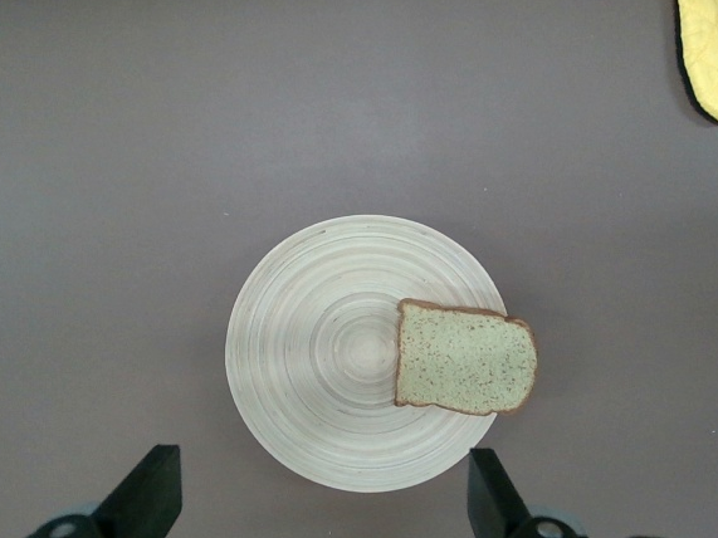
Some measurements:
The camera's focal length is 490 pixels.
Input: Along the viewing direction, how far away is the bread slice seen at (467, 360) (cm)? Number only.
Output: 49.9
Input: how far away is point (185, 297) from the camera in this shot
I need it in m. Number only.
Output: 0.540
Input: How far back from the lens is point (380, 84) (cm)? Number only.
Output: 51.6
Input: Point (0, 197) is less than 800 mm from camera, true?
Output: Yes
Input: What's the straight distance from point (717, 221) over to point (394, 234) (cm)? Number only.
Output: 35.7
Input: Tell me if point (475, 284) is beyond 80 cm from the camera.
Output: No
